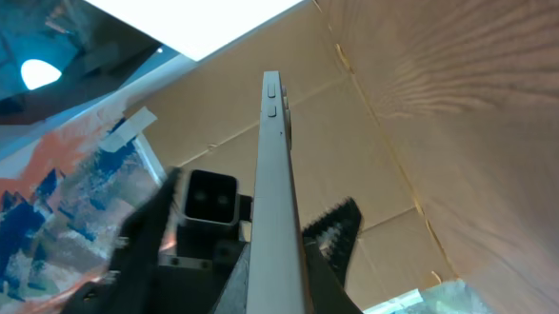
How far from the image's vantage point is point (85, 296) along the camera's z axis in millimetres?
230

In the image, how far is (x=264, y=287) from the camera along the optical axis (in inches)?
2.64

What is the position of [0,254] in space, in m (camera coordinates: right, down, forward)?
(-0.875, 0.306, 0.939)

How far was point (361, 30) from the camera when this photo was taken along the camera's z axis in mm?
543

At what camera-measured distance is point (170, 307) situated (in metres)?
0.168

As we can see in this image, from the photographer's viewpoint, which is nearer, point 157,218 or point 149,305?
point 157,218

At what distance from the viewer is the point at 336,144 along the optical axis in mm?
809

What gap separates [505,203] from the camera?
0.352m

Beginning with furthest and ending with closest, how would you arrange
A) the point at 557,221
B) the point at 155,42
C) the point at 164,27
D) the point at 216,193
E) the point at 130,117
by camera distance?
1. the point at 130,117
2. the point at 155,42
3. the point at 164,27
4. the point at 557,221
5. the point at 216,193

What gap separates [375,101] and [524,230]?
41.4cm

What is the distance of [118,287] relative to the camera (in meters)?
0.131

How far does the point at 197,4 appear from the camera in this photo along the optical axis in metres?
0.608

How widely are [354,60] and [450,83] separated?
1.281ft

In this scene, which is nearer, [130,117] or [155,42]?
[155,42]

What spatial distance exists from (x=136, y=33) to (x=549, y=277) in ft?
2.765

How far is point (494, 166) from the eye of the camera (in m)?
0.335

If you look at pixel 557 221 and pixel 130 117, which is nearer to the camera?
pixel 557 221

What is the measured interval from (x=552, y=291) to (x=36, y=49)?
2.995 feet

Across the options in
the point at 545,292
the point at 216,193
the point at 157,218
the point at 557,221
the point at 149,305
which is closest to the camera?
the point at 157,218

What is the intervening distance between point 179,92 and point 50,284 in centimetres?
72.3

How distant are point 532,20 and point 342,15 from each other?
1.500ft

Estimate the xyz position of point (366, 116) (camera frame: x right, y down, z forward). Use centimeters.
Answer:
(22.0, -10.3, 79.1)

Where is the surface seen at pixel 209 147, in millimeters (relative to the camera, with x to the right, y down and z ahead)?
(-193, -25, 851)
